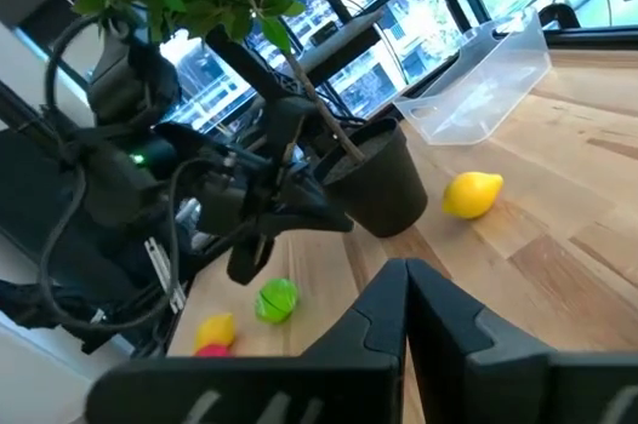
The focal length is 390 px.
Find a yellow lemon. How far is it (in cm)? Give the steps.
Location: (473, 189)
Edge pixels: (443, 195), (496, 195)
Size in pixels = 496 − 443 = 53 px
Real size ≈ 5.2 cm
Distance from the camera = focal length × real size ÷ size in pixels = 390 × 5.2 ÷ 53 = 38.3 cm
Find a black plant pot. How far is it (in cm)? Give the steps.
Location: (379, 193)
Edge pixels: (338, 205), (411, 162)
Size in pixels = √((411 − 338)² + (205 − 162)²) = 85 px
Real size ≈ 9.2 cm
Distance from the camera = focal length × real size ÷ size in pixels = 390 × 9.2 ÷ 85 = 42.2 cm
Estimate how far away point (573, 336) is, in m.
0.244
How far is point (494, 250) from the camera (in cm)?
34.0
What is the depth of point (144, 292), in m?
0.822
